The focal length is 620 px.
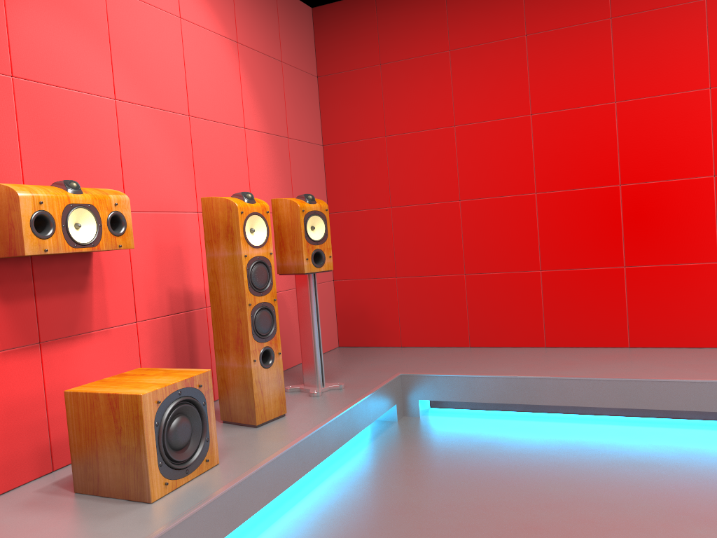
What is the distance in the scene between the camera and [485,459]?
9.31ft

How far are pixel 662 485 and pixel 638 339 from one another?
1523 mm

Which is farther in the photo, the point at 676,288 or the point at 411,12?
the point at 411,12

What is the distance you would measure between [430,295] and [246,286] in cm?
189

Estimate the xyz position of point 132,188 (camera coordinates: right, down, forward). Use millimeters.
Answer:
(-1029, -368, 2829)

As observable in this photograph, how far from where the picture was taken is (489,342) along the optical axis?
4180 millimetres

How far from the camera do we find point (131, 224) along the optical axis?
2.50 metres

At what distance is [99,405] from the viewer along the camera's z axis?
6.79 ft

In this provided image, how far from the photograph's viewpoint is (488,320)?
417 cm

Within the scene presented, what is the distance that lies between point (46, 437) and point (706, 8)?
3.98m

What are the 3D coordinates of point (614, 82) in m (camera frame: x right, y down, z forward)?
(1.54, -1.13, 3.75)

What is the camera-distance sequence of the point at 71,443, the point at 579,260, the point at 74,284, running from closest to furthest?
the point at 71,443 < the point at 74,284 < the point at 579,260

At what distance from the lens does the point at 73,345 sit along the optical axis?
250cm

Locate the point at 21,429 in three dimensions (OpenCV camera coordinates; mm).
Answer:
(-1232, 587, 2269)

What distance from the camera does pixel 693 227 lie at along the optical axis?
363 cm

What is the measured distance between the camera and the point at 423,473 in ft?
8.96

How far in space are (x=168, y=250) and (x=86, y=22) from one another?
1.06m

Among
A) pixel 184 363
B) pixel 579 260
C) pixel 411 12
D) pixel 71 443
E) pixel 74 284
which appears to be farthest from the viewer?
pixel 411 12

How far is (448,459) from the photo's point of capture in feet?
9.43

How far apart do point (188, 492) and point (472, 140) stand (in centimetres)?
291

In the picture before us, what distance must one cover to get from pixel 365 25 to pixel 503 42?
99cm

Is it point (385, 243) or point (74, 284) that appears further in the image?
point (385, 243)

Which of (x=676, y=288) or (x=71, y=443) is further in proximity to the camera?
(x=676, y=288)
